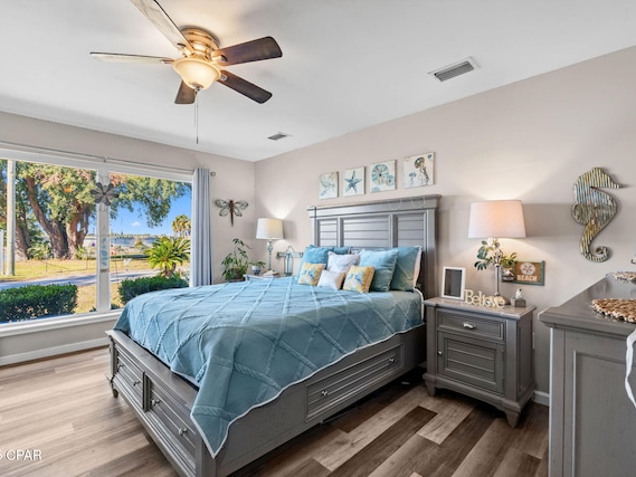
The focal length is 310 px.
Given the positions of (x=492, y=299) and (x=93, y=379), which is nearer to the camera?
(x=492, y=299)

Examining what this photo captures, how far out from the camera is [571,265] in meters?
2.36

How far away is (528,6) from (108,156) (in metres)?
4.34

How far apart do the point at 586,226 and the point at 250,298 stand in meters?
2.60

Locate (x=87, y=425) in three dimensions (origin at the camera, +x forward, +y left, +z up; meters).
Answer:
(2.21, 1.63, -1.32)

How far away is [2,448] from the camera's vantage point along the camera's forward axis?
1.97 meters

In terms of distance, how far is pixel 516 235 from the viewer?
7.54ft

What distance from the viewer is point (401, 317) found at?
8.72 feet

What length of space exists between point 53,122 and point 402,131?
389 centimetres

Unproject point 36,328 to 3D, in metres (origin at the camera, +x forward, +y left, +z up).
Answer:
(3.39, 3.06, -0.99)

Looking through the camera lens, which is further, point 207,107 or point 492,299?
point 207,107

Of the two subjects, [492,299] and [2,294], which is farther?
[2,294]

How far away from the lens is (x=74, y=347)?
11.9ft

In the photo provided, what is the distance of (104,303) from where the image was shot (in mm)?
3933

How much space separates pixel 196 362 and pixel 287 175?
3496 millimetres

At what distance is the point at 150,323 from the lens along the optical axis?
218 cm

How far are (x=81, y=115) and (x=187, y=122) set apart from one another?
1.07 metres

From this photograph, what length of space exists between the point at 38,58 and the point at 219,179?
2.65 m

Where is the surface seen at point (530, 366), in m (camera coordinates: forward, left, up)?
(2.44, -1.67, -1.01)

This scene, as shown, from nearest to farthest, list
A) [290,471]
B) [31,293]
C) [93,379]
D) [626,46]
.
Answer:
[290,471]
[626,46]
[93,379]
[31,293]

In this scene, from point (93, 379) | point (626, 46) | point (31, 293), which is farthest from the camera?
point (31, 293)

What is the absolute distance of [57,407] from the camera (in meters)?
2.45

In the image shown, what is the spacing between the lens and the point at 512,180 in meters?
2.63
